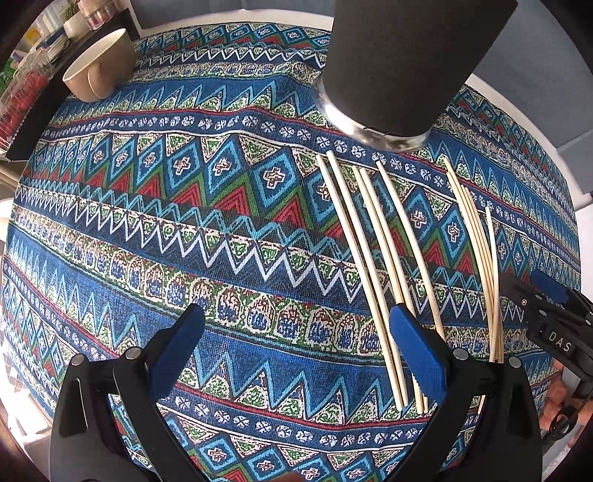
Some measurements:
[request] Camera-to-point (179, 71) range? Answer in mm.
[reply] 177 millimeters
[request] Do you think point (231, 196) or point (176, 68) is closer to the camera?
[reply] point (231, 196)
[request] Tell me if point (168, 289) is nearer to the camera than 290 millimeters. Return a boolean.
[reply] true
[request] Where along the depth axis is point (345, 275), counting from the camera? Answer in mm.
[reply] 141 millimeters
